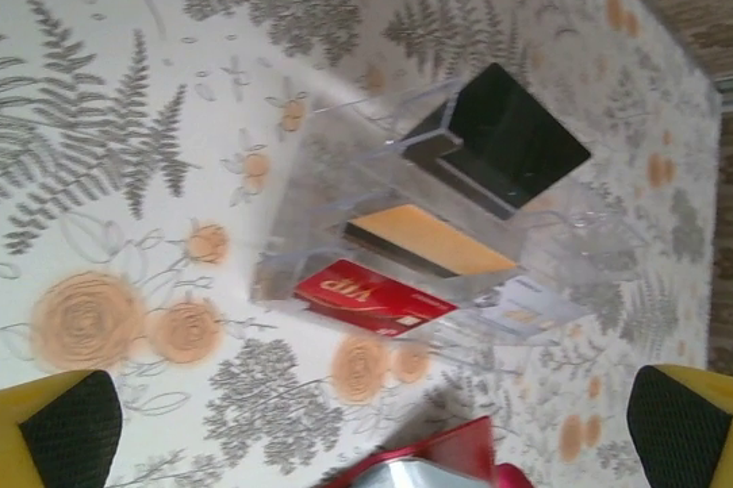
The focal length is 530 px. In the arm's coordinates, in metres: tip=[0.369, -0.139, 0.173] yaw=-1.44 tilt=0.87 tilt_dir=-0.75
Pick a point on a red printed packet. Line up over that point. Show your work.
Red printed packet: at (372, 298)
Spot straight below the gripper: (108, 306)
Error right in the image ≈ 0.112 m
Error up in the image ≈ -0.005 m
Image right, in the arm's axes = (cos(yaw), sin(yaw)) = (cos(-1.44), sin(-1.44)) = (0.130, -0.991)
Image up, in the arm's axes = (-sin(yaw), cos(yaw)) = (0.991, 0.130)
Move = error right × image right + error up × image up = 0.112 × (0.130, -0.991) + (-0.005) × (0.991, 0.130) = (0.010, -0.112) m
Goal = tip + move = (0.369, -0.139) + (0.010, -0.112) = (0.379, -0.251) m
Length of the move = √(0.010² + (-0.112)²) = 0.112 m
Lined up before the move (within 0.02 m)? 0.112 ≥ 0.02, so no
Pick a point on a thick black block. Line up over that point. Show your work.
Thick black block: at (514, 138)
Spot straight below the gripper: (108, 306)
Error right in the image ≈ 0.132 m
Error up in the image ≈ 0.067 m
Image right, in the arm's axes = (cos(yaw), sin(yaw)) = (cos(-1.44), sin(-1.44)) = (0.130, -0.991)
Image up, in the arm's axes = (-sin(yaw), cos(yaw)) = (0.991, 0.130)
Move = error right × image right + error up × image up = 0.132 × (0.130, -0.991) + 0.067 × (0.991, 0.130) = (0.084, -0.122) m
Goal = tip + move = (0.369, -0.139) + (0.084, -0.122) = (0.453, -0.261) m
Length of the move = √(0.084² + (-0.122)²) = 0.148 m
Lined up before the move (within 0.02 m)? 0.148 ≥ 0.02, so no
